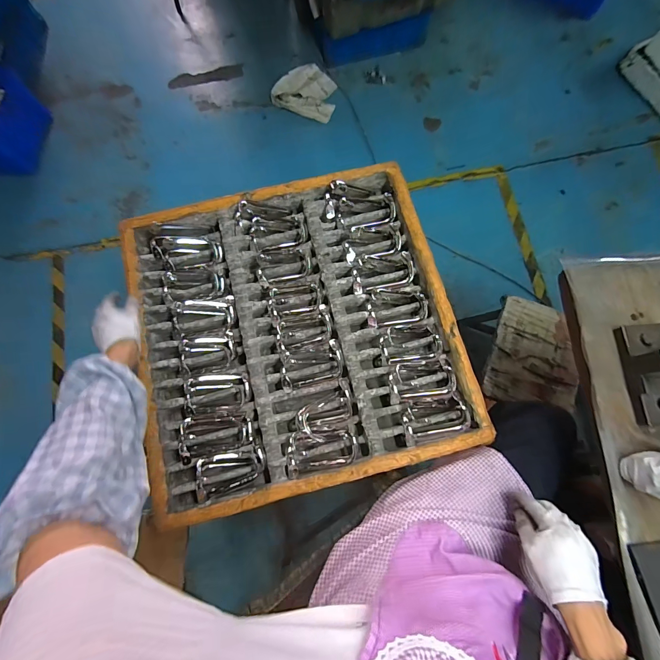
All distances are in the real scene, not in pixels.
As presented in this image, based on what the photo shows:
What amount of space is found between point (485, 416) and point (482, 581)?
233 mm

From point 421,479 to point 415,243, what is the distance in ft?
1.349

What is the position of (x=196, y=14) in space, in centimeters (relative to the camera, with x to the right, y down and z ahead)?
(-71.4, -168.2, 189.7)

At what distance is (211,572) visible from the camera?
3.461 feet

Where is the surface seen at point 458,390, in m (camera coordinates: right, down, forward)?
(0.221, 0.103, 0.609)

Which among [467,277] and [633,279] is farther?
[467,277]

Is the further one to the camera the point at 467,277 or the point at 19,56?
the point at 19,56

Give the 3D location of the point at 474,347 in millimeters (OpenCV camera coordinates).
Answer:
(533, 63, 1313)

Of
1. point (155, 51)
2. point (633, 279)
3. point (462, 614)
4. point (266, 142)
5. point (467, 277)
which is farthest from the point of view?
point (155, 51)

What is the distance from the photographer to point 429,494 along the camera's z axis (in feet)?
1.755

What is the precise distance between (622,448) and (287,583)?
53.5 cm

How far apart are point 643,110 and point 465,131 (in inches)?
32.47

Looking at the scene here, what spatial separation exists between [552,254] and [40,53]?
2.591 metres

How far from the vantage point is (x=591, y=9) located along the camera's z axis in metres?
1.684

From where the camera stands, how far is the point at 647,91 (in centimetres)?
158.7

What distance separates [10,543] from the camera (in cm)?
30.6

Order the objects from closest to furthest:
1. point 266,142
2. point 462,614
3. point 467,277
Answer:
point 462,614
point 467,277
point 266,142

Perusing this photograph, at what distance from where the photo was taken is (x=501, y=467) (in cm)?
55.6

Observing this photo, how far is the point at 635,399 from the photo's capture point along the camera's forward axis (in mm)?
483

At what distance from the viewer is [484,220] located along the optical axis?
4.924 ft

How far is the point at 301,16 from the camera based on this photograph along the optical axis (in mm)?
1795

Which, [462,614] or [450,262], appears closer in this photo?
[462,614]

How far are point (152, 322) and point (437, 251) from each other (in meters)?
1.161
